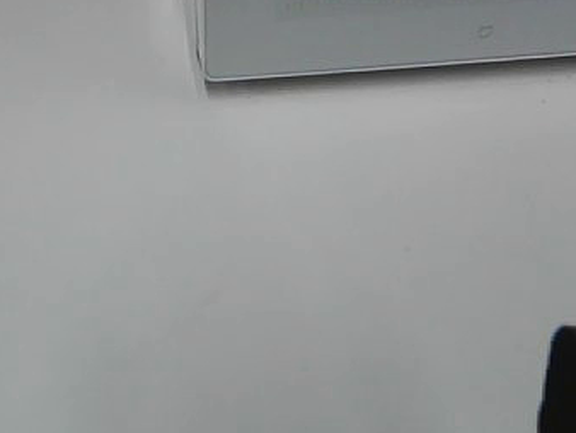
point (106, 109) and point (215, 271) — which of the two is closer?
point (215, 271)

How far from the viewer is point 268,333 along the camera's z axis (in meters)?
0.418

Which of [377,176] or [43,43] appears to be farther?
[43,43]

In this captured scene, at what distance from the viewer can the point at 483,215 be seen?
469 mm

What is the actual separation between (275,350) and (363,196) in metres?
0.109

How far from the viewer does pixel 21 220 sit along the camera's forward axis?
456 millimetres

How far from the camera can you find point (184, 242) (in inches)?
17.73

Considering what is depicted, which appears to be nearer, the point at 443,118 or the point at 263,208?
the point at 263,208

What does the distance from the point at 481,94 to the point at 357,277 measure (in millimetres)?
162

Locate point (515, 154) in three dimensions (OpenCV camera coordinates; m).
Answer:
(0.130, -0.036, 0.499)

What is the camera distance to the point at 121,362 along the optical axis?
40.4cm

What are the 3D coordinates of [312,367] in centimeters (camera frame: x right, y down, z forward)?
(1.1, 7.1, 40.7)

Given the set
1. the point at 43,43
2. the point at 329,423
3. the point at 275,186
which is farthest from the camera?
the point at 43,43

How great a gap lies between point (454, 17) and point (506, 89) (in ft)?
0.211

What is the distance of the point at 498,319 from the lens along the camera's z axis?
428mm

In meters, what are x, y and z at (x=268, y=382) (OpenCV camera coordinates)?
(-0.010, 0.078, 0.400)

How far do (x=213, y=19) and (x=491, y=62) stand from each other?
18.8 cm

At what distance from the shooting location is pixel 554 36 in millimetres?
520

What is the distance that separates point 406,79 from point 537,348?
195 millimetres

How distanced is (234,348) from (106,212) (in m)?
0.112

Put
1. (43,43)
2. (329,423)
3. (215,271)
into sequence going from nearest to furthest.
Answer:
(329,423) < (215,271) < (43,43)

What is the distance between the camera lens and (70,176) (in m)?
0.478

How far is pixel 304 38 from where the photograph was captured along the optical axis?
490 millimetres
